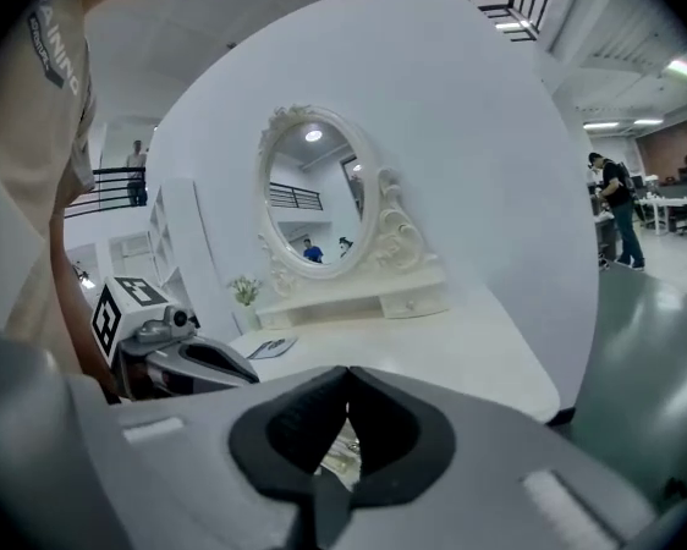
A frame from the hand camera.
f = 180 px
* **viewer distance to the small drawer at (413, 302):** 459 millimetres.
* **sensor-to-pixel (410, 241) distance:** 543 millimetres.
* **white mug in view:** No.
